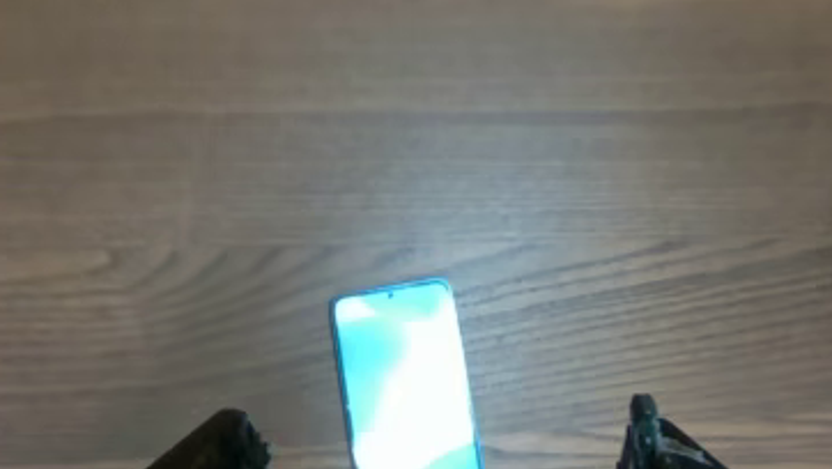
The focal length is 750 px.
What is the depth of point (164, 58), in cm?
49.0
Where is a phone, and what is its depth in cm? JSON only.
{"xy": [394, 323], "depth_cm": 46.5}
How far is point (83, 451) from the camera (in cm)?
43.1
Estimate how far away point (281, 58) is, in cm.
50.2
